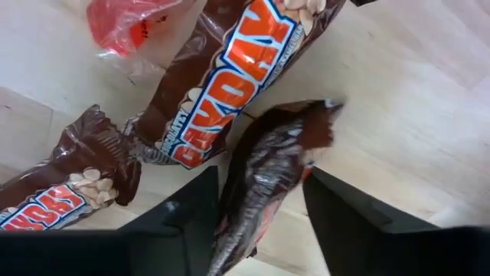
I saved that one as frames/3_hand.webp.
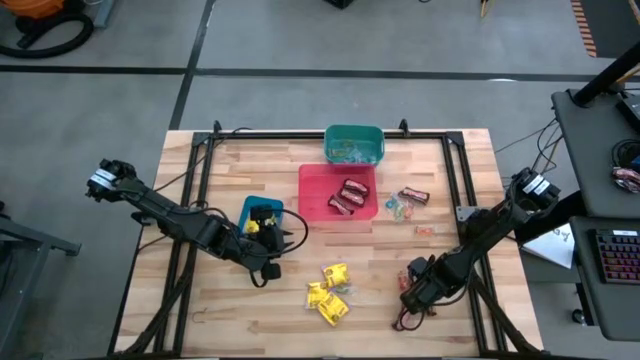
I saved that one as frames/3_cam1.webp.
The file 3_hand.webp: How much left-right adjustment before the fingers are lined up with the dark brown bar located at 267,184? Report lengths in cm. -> 0.2 centimeters left
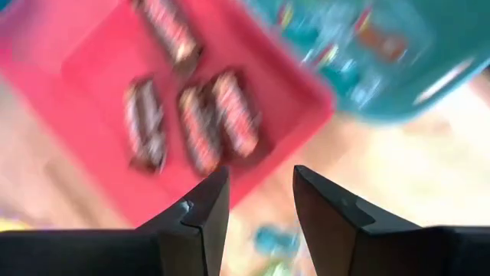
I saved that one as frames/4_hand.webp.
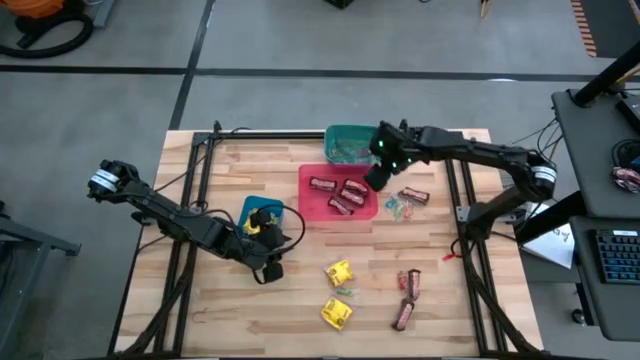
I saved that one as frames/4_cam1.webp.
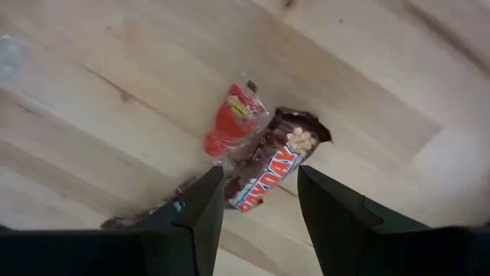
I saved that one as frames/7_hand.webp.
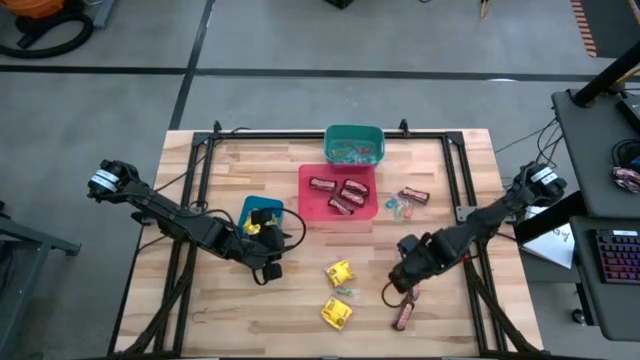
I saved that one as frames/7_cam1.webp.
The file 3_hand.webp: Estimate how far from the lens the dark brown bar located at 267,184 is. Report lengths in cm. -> 8.9 centimeters
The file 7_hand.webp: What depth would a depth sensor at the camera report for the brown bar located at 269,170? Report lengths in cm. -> 15.1 centimeters
